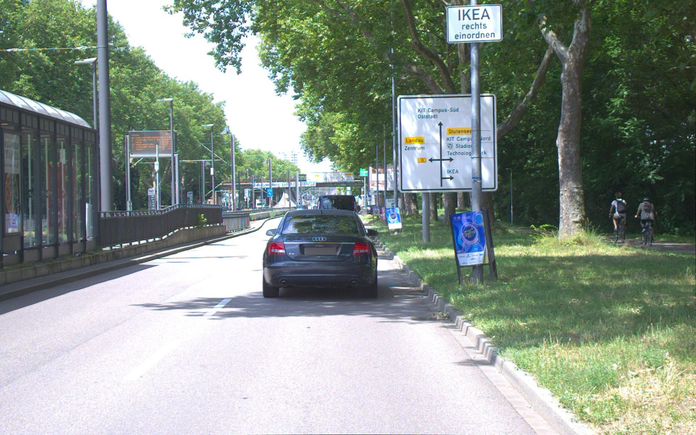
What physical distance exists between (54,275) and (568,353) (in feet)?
45.1

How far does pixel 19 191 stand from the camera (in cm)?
2144

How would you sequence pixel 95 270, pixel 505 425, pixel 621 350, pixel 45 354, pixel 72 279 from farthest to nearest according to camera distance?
pixel 95 270 > pixel 72 279 > pixel 45 354 > pixel 621 350 > pixel 505 425

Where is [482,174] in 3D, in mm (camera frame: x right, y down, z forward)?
(4539, -1289, 41255)

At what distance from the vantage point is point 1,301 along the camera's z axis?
18342 millimetres

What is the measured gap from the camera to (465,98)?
135ft

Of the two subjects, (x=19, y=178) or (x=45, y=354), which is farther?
(x=19, y=178)

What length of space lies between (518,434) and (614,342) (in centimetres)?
396

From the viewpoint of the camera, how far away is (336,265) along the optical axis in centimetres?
1859

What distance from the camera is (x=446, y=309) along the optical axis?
19.1 m

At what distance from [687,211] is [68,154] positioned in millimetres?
43203

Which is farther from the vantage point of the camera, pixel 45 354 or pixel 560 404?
pixel 45 354

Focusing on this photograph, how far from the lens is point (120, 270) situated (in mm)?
27611

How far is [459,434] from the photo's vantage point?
8641mm

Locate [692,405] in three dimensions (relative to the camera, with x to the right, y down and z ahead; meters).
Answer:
(2.43, 1.34, 8.69)

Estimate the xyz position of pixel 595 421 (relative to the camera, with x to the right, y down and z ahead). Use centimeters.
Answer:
(166, 137, 825)

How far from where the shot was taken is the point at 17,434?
8.47 m

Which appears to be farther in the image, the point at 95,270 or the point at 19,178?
the point at 95,270

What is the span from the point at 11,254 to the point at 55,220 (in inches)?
126

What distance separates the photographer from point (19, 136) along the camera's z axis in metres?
21.5

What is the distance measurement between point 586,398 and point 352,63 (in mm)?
47313

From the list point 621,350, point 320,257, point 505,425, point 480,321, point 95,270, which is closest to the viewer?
point 505,425

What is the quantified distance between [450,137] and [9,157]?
22359 mm
